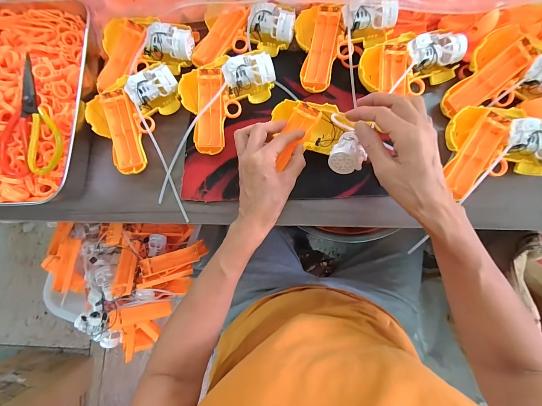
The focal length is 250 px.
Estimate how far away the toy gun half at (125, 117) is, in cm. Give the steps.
Opposite edges: (94, 131), (176, 79)
Physical span ~ 13.7 cm
Apparent span = sqrt((176 - 94)**2 + (131 - 79)**2) = 97 px
Depth = focal length * physical span / apparent span = 250 * 13.7 / 97 = 35.3 cm
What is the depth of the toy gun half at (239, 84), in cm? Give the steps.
Opposite edges: (181, 103), (275, 74)
Physical span ~ 13.7 cm
Apparent span = sqrt((275 - 181)**2 + (103 - 74)**2) = 98 px
Depth = focal length * physical span / apparent span = 250 * 13.7 / 98 = 34.9 cm
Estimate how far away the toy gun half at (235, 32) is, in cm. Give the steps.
Opposite edges: (194, 48), (293, 33)
Physical span ~ 14.6 cm
Apparent span = sqrt((293 - 194)**2 + (48 - 33)**2) = 100 px
Depth = focal length * physical span / apparent span = 250 * 14.6 / 100 = 36.5 cm
